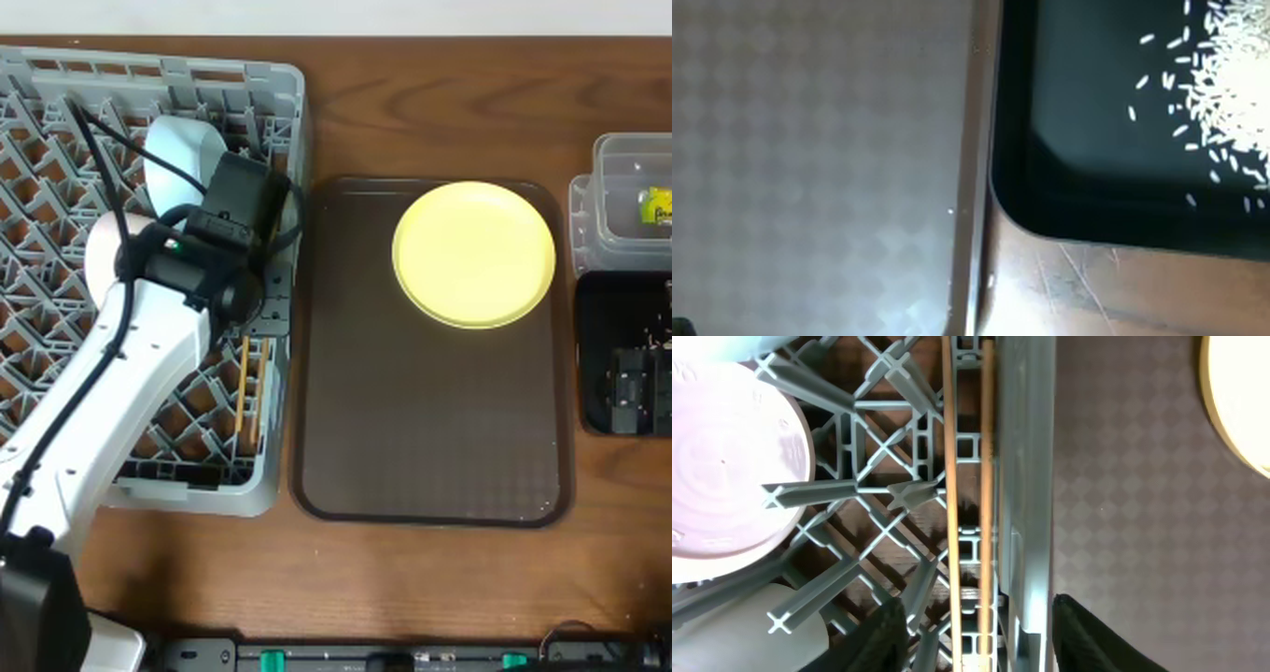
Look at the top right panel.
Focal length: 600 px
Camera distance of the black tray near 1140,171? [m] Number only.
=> 0.256
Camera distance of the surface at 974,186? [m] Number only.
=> 0.268
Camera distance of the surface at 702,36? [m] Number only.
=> 0.289
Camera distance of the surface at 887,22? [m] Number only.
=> 0.270
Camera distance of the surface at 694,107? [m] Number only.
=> 0.294
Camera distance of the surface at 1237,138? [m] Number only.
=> 0.245
